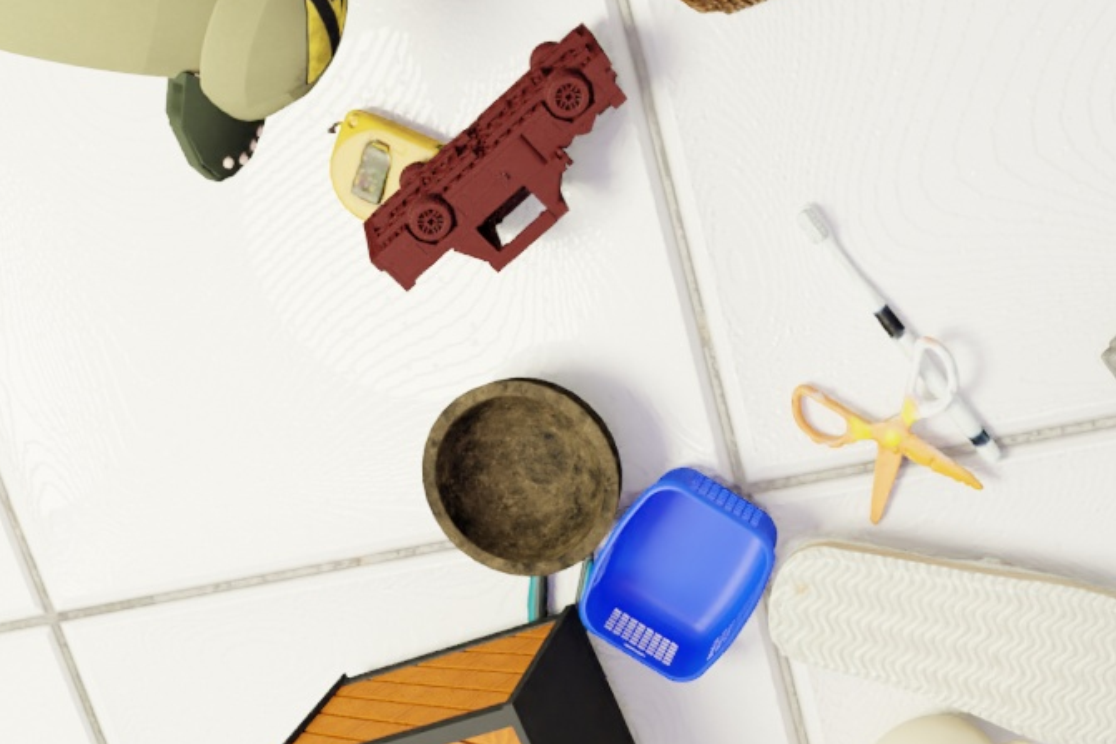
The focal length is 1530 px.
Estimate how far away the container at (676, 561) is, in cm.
93.1
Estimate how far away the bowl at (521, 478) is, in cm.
92.8
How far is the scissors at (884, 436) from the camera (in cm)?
89.3
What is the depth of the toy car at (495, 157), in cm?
85.5
